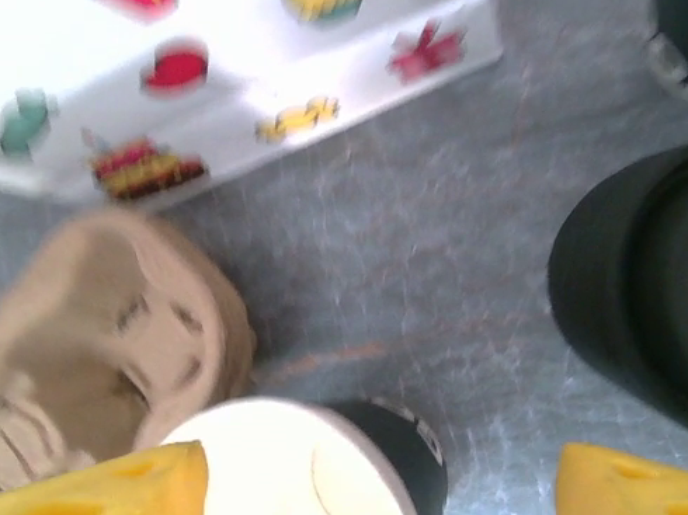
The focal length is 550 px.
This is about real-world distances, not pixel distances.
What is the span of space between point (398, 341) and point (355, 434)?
105 millimetres

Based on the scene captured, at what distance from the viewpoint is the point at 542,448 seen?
222 mm

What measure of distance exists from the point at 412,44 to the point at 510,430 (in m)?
0.165

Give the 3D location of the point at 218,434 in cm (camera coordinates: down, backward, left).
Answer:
(5.0, -15.6, 3.5)

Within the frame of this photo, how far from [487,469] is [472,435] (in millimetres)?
15

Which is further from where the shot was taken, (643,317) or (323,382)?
(323,382)

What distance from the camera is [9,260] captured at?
0.339 meters

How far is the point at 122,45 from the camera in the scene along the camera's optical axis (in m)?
0.179

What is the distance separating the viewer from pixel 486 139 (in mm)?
246

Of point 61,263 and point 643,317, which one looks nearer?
point 643,317

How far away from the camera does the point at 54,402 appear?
0.243 meters

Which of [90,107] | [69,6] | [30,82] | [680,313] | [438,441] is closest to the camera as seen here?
[680,313]

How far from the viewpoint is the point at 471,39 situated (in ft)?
0.744

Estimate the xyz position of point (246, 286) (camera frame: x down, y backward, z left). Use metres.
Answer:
(0.015, -0.280, 0.049)

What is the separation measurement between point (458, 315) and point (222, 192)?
13.8 cm

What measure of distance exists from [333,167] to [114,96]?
10.4 cm

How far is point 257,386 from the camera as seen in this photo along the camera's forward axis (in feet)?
0.890

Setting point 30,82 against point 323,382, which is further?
point 323,382

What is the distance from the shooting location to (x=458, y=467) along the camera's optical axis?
0.233m

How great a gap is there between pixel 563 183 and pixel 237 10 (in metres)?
0.147

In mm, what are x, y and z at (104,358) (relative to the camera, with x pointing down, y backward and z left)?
(49, -274, 116)

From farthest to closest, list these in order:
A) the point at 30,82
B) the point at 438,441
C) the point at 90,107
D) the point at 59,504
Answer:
the point at 438,441 → the point at 90,107 → the point at 30,82 → the point at 59,504

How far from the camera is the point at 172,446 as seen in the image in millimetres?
88
